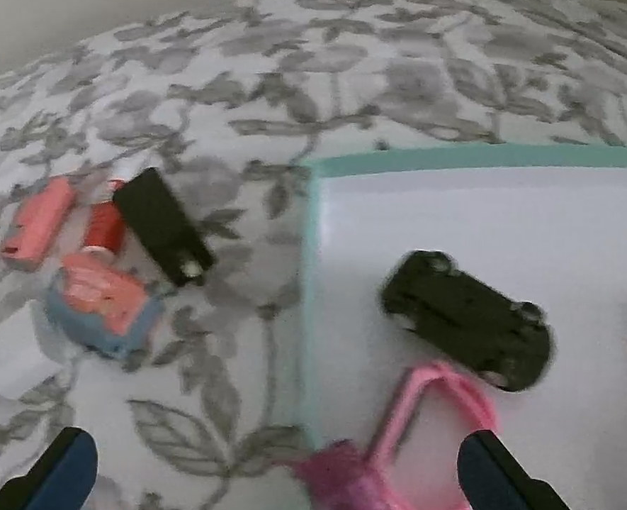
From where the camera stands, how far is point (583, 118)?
9.75 inches

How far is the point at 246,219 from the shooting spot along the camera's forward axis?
23.8 centimetres

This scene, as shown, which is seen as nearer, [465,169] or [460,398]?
[460,398]

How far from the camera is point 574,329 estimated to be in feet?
0.573

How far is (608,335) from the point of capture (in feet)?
0.558

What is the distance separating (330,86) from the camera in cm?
28.3

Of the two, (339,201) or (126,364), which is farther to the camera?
(339,201)

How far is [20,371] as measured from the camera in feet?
0.604

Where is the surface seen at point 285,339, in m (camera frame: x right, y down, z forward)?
(-0.013, 0.039, 0.197)

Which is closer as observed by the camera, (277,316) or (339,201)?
(277,316)

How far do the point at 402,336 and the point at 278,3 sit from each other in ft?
1.155

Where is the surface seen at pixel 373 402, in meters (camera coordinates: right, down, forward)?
(0.026, 0.060, 0.173)

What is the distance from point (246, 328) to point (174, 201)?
2.83 inches

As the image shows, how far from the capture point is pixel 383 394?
17.4 cm

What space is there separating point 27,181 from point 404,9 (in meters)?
0.354

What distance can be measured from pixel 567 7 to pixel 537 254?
12.71 inches

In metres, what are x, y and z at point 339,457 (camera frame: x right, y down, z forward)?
(0.009, 0.066, 0.132)

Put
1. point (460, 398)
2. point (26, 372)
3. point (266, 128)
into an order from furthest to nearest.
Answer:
point (266, 128), point (26, 372), point (460, 398)

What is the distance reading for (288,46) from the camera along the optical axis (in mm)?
329

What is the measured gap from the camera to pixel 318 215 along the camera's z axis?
21.0 cm

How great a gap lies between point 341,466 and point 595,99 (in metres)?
0.297

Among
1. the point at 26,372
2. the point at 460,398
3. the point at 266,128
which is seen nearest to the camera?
the point at 460,398

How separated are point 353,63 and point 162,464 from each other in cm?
28.7
